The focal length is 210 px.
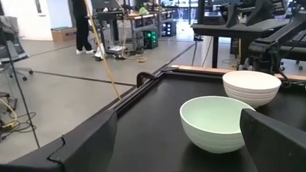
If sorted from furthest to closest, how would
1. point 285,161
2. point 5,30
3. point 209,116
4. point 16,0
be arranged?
1. point 16,0
2. point 5,30
3. point 209,116
4. point 285,161

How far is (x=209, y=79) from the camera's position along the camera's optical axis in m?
0.790

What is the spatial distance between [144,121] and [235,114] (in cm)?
22.3

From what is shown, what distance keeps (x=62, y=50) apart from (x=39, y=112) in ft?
11.260

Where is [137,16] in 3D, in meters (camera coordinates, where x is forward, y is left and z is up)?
(4.600, 0.346, 1.531)

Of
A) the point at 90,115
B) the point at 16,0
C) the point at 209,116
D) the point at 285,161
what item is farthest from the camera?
the point at 16,0

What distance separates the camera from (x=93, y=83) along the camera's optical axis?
3.301 m

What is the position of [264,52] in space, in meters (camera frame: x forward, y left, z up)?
(0.664, -0.361, 0.108)

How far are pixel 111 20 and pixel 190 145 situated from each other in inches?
178.96

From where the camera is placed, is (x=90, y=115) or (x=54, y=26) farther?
(x=54, y=26)

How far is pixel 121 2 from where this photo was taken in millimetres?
4790

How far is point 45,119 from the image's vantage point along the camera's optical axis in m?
2.345

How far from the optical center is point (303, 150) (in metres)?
0.065

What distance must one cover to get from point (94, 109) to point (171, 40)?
156.67 inches

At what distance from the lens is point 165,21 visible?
574.2cm

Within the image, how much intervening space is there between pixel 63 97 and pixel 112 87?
2.195 ft

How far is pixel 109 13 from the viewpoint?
422.5 centimetres

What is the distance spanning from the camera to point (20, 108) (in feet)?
8.619

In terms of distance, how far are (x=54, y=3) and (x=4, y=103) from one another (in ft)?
14.943

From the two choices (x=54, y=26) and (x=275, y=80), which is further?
(x=54, y=26)

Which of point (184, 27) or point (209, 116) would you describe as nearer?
point (209, 116)

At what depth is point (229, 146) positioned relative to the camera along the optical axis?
0.365 meters

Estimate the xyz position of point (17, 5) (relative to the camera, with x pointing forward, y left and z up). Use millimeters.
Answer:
(5887, 3758, 2229)
